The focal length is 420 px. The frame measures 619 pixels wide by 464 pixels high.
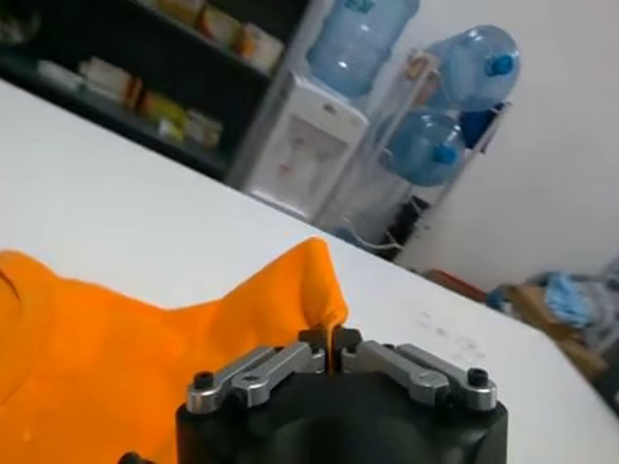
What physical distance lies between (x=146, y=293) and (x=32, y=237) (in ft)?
0.336

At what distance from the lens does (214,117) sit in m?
1.720

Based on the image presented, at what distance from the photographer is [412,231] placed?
1.760 meters

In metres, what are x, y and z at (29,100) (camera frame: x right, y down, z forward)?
(-0.358, -0.168, 0.525)

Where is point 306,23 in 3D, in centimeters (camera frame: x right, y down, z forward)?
(-1.0, -80.1, 159.3)

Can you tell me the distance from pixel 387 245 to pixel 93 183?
5.220 feet

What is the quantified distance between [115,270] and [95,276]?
0.78 inches

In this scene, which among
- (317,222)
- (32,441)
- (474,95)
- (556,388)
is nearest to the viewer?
(32,441)

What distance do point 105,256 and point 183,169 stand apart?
0.828ft

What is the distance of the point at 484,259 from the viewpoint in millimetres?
2231

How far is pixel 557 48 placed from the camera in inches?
69.21

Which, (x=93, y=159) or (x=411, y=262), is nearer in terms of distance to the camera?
(x=93, y=159)

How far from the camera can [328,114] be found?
1.414m

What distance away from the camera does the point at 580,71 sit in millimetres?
1807

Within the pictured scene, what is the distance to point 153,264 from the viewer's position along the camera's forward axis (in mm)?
387

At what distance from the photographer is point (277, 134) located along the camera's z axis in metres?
1.435

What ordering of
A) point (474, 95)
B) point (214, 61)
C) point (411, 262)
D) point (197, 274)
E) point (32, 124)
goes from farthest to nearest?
point (411, 262), point (214, 61), point (474, 95), point (32, 124), point (197, 274)

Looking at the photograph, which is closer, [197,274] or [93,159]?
[197,274]

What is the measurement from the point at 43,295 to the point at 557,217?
2383mm

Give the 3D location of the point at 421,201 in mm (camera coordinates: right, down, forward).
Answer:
(517, -142, 1912)

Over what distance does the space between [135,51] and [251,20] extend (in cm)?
46.2

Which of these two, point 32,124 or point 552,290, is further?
point 552,290

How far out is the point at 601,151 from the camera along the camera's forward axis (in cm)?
199.4
